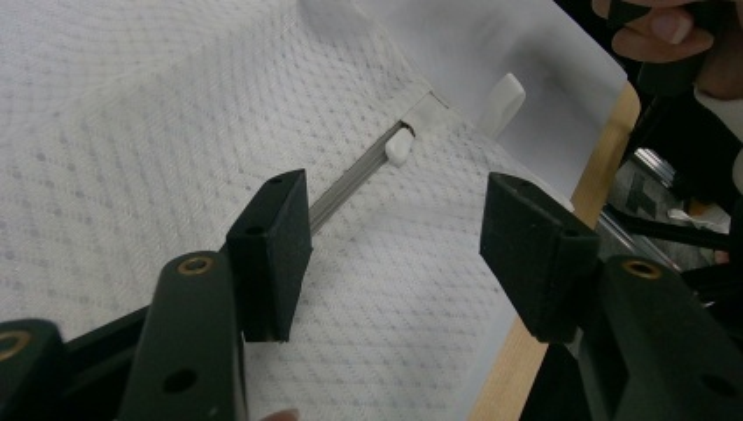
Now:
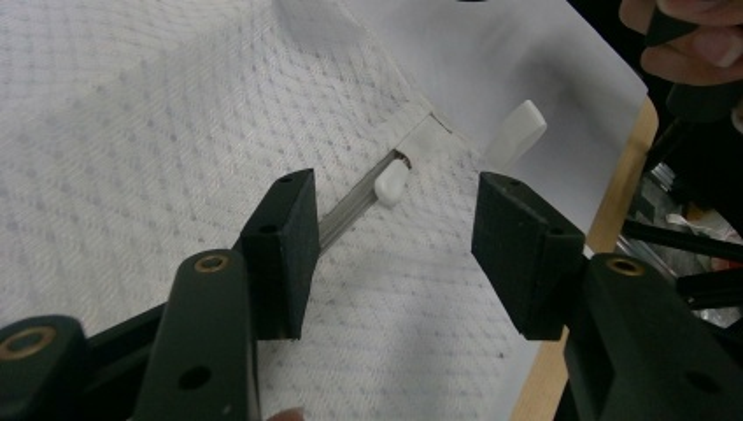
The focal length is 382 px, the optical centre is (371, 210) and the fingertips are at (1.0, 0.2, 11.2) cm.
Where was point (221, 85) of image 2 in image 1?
[258, 68]
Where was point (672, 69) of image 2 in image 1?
[637, 49]
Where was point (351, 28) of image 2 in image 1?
[362, 21]
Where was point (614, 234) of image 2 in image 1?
[597, 207]
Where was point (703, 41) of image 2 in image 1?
[658, 22]
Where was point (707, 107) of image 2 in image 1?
[669, 82]
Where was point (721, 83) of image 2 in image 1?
[678, 59]
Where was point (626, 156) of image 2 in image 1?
[609, 135]
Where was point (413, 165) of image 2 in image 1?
[417, 134]
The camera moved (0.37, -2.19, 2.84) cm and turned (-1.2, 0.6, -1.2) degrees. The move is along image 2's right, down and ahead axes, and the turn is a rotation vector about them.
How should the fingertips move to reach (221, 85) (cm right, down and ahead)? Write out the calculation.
In image 1: (258, 68)
Lens distortion: small
Corrected for the turn = (258, 68) rotated by (1.2, -0.6, 1.2) degrees = (256, 56)
Shift in x = 256 - 221 = 35 px
Pixels from centre = 256 - 371 = -115 px
Depth = (focal length * move right - pixels from centre * move ahead) / shift = (382 * 0.37 - (-115) * 2.84) / 35 = (141.34 - (-326.6)) / 35 = 467.94 / 35 = 13.4 cm
Right of the camera = (x - centre x) * depth / focal length = (221 - 371) * 13.4 / 382 = -5.3 cm
Down from the camera = (y - centre y) * depth / focal length = (85 - 210) * 13.4 / 382 = -4.4 cm
Offset = (right, down, depth) - fingertips = (-5.3, -4.4, 13.4) - (1.0, 0.2, 11.2) = (-6.3, -4.6, 2.2) cm
Between the fingers? no
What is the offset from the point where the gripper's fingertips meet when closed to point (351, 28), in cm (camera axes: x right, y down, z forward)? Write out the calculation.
In image 1: (362, 21)
Lens distortion: small
Corrected for the turn = (362, 21) rotated by (1.2, -0.6, 1.2) degrees = (362, 11)
Shift in y = 11 - 28 = -17 px
Pixels from centre = 11 - 210 = -199 px
Depth = (focal length * move down - pixels from centre * move ahead) / shift = (382 * (-2.19) - (-199) * 2.84) / (-17) = (-836.58 - (-565.16)) / (-17) = -271.42 / (-17) = 16.0 cm
Right of the camera = (x - centre x) * depth / focal length = (351 - 371) * 16.0 / 382 = -0.8 cm
Down from the camera = (y - centre y) * depth / focal length = (28 - 210) * 16.0 / 382 = -7.6 cm
Offset = (right, down, depth) - fingertips = (-0.8, -7.6, 16.0) - (1.0, 0.2, 11.2) = (-1.8, -7.8, 4.8) cm
Between the fingers? no
